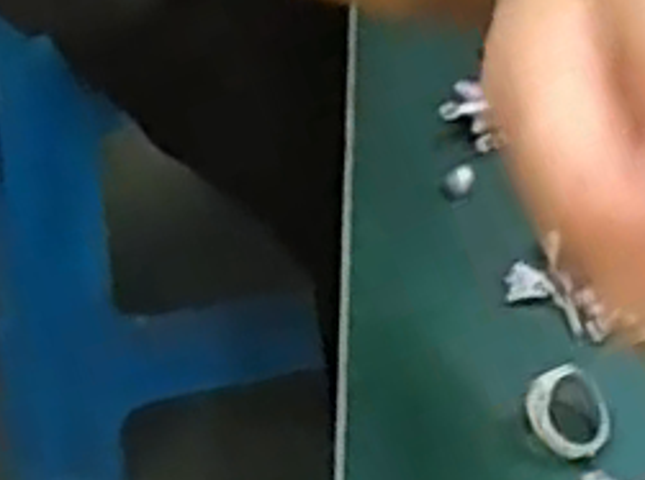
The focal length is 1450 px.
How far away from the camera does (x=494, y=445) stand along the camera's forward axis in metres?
0.423

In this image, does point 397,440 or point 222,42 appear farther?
point 222,42

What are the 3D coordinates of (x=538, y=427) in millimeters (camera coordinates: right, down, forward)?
(61, 53, 414)

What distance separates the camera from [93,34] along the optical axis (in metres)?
0.900

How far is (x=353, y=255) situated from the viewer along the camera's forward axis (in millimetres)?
477

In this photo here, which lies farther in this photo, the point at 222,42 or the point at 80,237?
the point at 80,237

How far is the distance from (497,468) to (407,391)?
1.43 inches

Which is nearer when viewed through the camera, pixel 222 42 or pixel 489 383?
pixel 489 383

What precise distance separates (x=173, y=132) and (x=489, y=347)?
548 mm

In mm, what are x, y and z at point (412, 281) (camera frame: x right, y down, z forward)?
(29, 13, 473)

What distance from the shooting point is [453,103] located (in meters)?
0.520

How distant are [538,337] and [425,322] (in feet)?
0.116

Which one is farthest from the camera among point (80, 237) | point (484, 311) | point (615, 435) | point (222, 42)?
point (80, 237)

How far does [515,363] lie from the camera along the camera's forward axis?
1.458 ft

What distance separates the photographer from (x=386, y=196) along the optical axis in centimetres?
50.3

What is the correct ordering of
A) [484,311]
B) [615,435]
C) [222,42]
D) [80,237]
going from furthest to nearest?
1. [80,237]
2. [222,42]
3. [484,311]
4. [615,435]

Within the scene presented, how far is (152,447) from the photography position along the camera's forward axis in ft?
3.994

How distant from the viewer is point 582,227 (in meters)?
0.296

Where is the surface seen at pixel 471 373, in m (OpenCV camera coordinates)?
(0.045, 0.041, 0.442)

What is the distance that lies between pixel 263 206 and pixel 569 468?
625 mm

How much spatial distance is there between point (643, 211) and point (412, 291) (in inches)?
7.17

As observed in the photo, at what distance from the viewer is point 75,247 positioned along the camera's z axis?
1.177 metres

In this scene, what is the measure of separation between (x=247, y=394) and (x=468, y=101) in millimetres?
723
